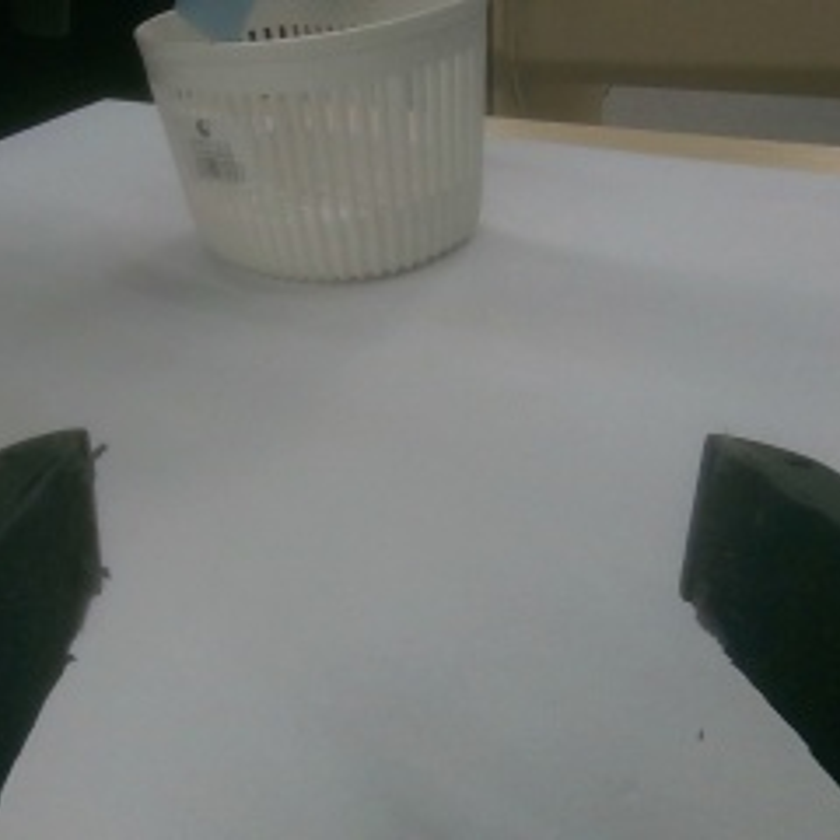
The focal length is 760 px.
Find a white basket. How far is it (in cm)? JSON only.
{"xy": [320, 113], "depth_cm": 29.1}
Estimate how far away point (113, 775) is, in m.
0.172
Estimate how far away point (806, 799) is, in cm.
14.8
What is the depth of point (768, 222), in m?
0.329
